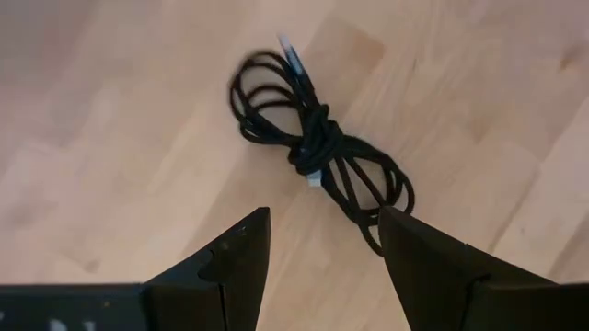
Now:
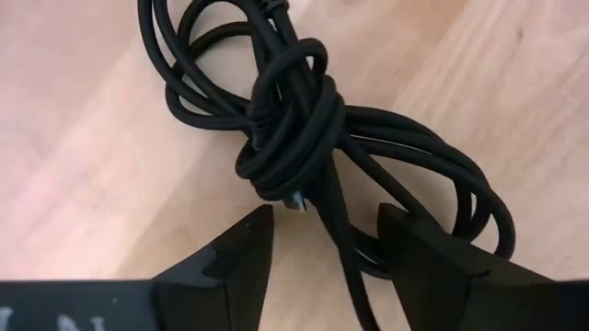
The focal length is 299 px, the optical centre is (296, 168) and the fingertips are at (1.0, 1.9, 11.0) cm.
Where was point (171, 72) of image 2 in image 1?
[242, 118]
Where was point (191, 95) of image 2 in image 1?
[252, 128]
